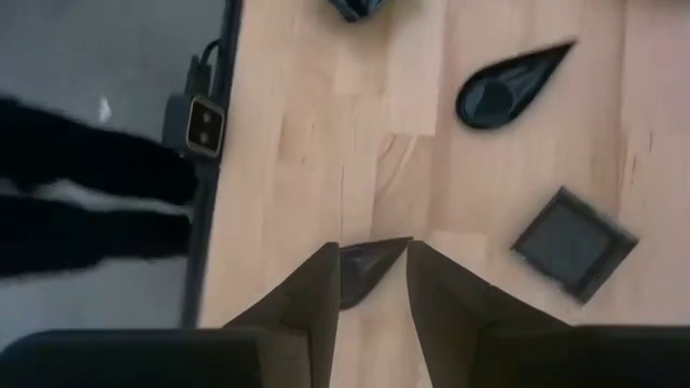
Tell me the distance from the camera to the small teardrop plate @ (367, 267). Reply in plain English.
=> Measured from the camera, the small teardrop plate @ (367, 267) is 10.8 inches away.
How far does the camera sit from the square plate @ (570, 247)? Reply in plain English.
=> The distance from the camera to the square plate @ (570, 247) comes out to 10.2 inches.
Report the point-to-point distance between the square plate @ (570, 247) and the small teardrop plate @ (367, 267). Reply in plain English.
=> The actual distance between the square plate @ (570, 247) and the small teardrop plate @ (367, 267) is close to 6.0 inches.
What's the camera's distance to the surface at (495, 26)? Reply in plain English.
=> Seen from the camera, the surface at (495, 26) lies at a depth of 11.6 inches.
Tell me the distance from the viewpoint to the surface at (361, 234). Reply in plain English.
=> Seen from the camera, the surface at (361, 234) lies at a depth of 11.7 inches.
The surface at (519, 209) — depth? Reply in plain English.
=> Seen from the camera, the surface at (519, 209) lies at a depth of 10.8 inches.
